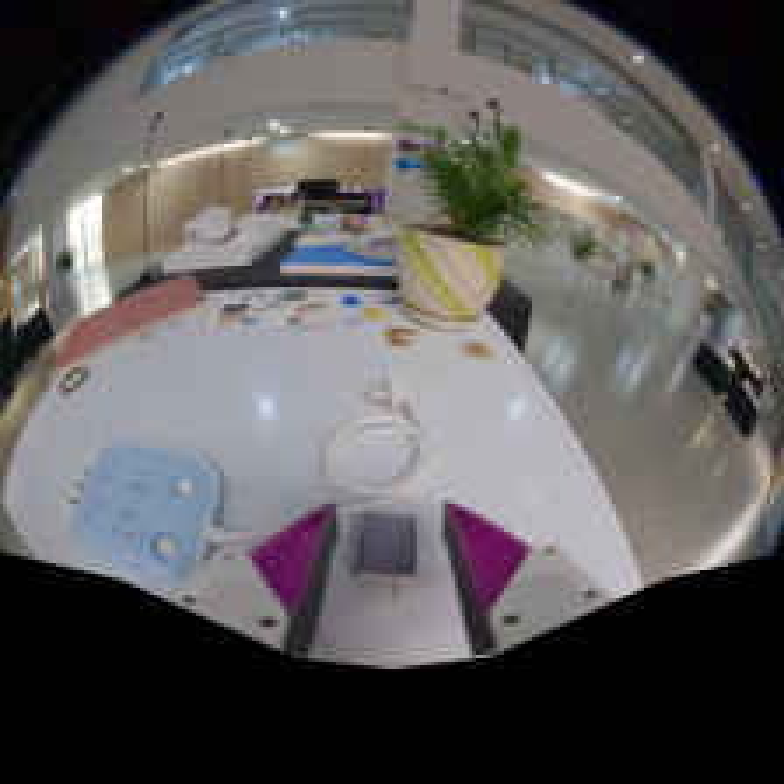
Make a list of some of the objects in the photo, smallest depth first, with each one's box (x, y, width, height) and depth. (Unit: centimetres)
gray power adapter: [357, 514, 59, 84], 18.8 cm
potted green plant: [399, 102, 147, 227], 38.1 cm
round wooden coaster: [462, 340, 32, 20], 44.4 cm
sticker sheet: [196, 290, 140, 39], 47.5 cm
blue book: [280, 245, 116, 31], 74.5 cm
potted green plant: [567, 228, 35, 59], 363.2 cm

